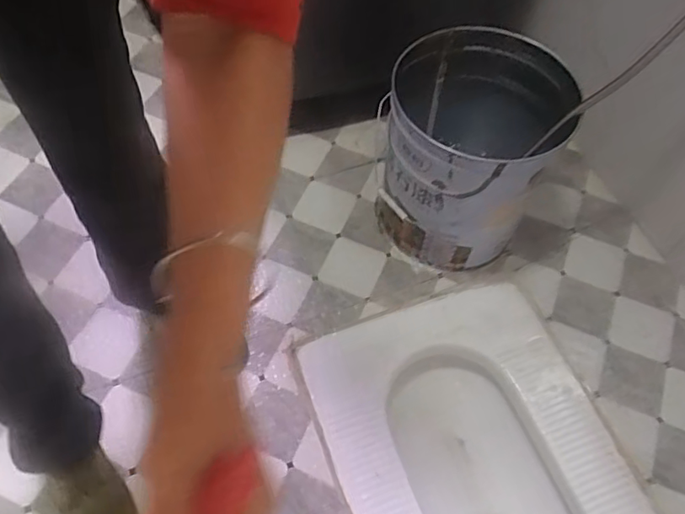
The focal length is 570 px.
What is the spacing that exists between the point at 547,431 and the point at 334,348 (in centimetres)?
36.5

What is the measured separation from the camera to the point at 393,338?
0.958 m

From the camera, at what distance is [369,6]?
1.110 metres

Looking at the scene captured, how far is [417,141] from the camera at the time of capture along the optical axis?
812 millimetres

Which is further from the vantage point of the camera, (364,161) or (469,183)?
(364,161)

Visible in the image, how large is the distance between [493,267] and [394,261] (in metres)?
0.177

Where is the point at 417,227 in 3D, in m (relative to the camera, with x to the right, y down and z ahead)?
(0.126, -0.050, 0.951)

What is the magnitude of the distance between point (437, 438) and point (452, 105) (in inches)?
23.56

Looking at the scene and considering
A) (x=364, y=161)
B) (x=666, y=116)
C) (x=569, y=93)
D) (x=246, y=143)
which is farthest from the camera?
(x=364, y=161)

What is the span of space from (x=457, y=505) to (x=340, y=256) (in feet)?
1.556

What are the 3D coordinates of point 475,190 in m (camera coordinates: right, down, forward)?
(0.191, -0.096, 0.811)

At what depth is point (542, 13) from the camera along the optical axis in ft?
3.552

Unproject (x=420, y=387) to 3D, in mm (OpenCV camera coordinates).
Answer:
(145, 240, 1043)

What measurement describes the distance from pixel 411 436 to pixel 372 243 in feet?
1.183

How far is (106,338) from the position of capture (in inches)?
37.73

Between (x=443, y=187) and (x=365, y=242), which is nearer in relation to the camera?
(x=443, y=187)

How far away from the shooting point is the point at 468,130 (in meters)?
0.995

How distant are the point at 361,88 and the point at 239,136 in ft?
2.741

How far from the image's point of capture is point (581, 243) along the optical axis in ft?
3.326

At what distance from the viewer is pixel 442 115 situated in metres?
1.038

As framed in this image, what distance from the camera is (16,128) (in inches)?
45.65

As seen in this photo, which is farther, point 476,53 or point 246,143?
point 476,53

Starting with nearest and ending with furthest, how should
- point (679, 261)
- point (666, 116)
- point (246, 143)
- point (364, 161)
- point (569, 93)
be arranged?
point (246, 143) < point (666, 116) < point (569, 93) < point (679, 261) < point (364, 161)
